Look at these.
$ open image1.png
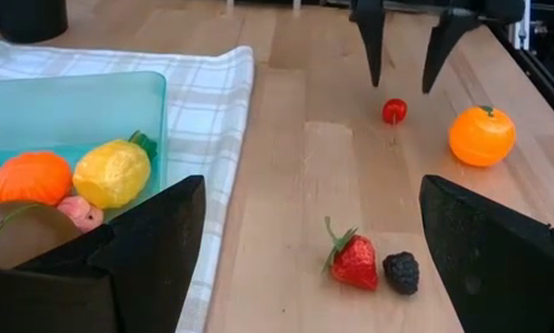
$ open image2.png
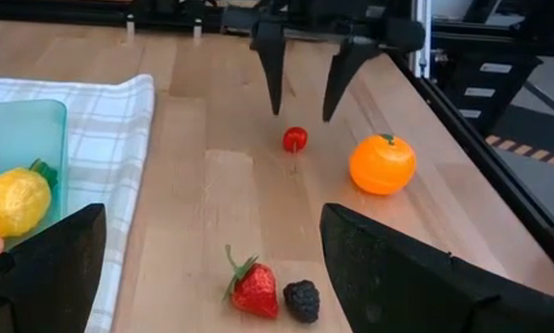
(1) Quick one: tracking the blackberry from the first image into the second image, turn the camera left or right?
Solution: left
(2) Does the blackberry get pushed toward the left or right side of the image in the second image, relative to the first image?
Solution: left
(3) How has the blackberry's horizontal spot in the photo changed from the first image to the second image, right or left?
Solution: left
